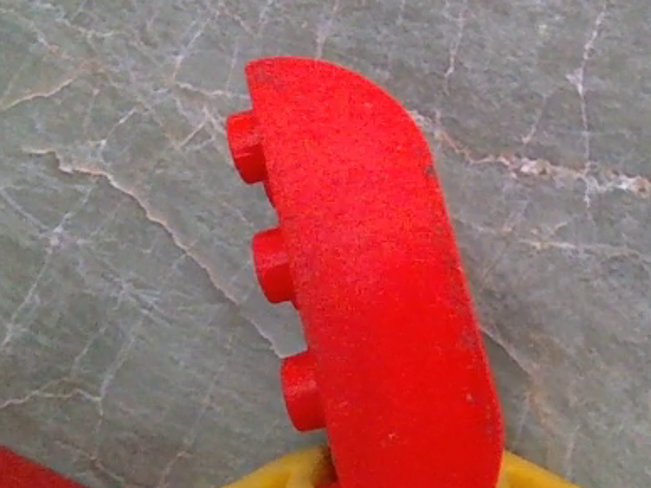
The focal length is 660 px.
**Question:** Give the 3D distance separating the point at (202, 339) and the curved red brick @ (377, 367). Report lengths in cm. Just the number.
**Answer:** 4.6

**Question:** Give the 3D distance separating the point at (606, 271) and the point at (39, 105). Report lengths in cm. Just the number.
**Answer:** 10.0

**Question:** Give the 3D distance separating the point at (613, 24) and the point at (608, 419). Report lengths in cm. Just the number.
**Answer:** 6.5

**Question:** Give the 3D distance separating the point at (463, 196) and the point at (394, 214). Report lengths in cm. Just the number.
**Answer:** 3.5

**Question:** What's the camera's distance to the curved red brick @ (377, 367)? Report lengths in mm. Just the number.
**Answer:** 71

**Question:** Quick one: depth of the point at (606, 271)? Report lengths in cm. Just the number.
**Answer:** 10.0

